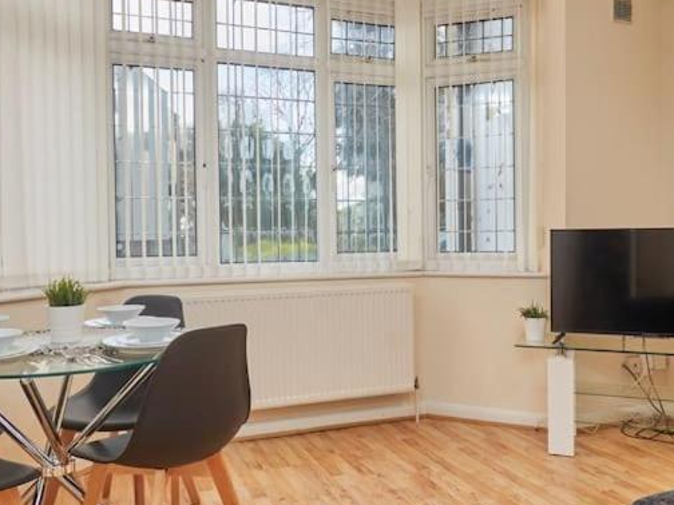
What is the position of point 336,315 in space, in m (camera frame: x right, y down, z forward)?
(-0.01, 0.39, 3.99)

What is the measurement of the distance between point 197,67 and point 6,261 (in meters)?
1.59

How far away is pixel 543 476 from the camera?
3.29 meters

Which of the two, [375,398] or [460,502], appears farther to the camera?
[375,398]

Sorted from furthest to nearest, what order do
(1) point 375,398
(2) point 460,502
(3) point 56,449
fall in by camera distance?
(1) point 375,398
(2) point 460,502
(3) point 56,449

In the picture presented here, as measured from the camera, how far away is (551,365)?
3.67 metres

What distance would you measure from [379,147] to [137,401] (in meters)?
2.34

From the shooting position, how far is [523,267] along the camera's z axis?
4133 mm

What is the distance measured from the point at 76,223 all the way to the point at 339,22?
6.87 ft

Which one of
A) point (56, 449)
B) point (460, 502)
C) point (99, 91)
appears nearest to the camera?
point (56, 449)

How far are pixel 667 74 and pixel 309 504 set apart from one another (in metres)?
3.49

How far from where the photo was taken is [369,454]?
3644 mm

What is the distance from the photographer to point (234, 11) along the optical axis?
3.89 metres

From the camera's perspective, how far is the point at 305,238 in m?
4.09

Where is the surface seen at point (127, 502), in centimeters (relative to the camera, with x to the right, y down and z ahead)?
(-98, 117, 303)

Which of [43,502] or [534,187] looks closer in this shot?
[43,502]

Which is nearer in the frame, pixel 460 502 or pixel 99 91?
pixel 460 502

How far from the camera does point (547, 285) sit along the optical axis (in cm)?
405

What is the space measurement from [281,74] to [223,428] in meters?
2.56

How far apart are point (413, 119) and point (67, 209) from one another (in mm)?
2231

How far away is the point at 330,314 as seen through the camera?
13.1 feet

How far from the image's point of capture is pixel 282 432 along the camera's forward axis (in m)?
3.99

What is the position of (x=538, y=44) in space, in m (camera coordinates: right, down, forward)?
(1.29, -1.34, 4.09)
